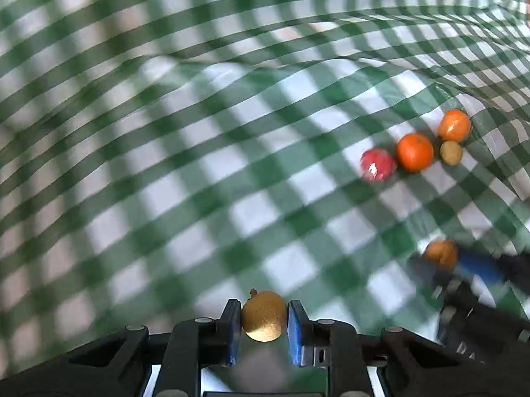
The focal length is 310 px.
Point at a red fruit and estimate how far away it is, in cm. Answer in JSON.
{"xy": [378, 164], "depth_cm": 25.8}
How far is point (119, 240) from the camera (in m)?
0.25
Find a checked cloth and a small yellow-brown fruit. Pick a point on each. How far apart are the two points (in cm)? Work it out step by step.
Checked cloth: pixel (157, 129), depth ≈ 30.4 cm
Small yellow-brown fruit: pixel (264, 312), depth ≈ 13.3 cm
Gap in the image plane ≈ 18.4 cm
Depth gap = 30.4 - 13.3 = 17.1 cm
Distance = sqrt(gap in the image plane^2 + depth gap^2) = sqrt(18.4^2 + 17.1^2) = 25.1 cm
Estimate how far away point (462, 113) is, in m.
0.28
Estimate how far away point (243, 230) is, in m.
0.25
